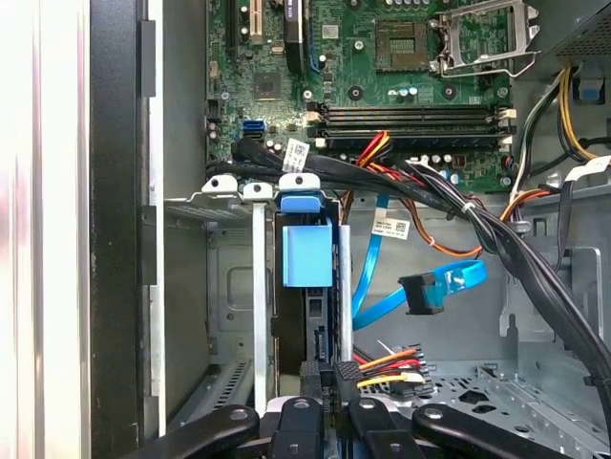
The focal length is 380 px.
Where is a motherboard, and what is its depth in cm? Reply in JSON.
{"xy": [323, 74], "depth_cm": 30.7}
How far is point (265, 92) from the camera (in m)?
0.307
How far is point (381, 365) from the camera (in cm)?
17.1
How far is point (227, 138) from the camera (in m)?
0.307
